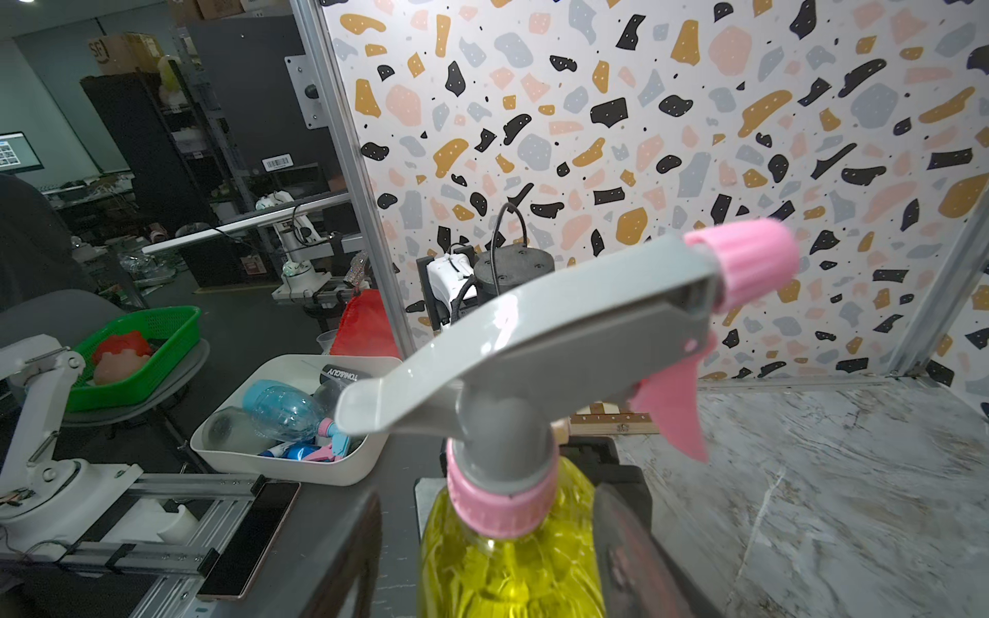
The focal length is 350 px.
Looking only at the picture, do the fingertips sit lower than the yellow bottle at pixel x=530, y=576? No
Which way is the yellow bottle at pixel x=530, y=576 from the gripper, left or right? Right
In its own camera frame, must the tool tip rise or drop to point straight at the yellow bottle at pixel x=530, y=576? Down
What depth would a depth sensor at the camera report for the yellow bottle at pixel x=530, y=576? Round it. 10cm
